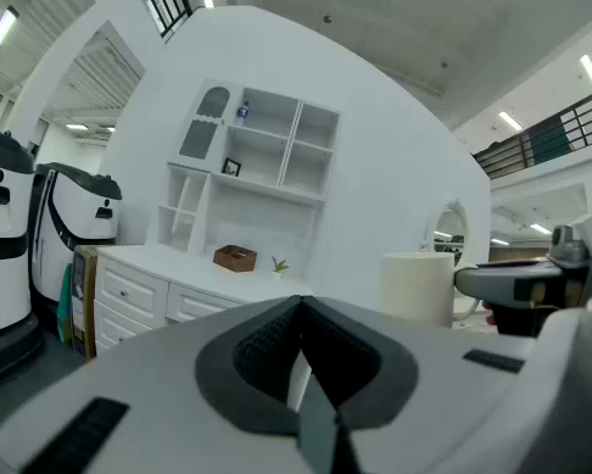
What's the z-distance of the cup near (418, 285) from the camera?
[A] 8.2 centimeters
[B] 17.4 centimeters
B

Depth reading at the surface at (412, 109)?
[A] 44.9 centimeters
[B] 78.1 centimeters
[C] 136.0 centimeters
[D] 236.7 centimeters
C

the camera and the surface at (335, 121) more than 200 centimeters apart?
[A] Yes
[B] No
B

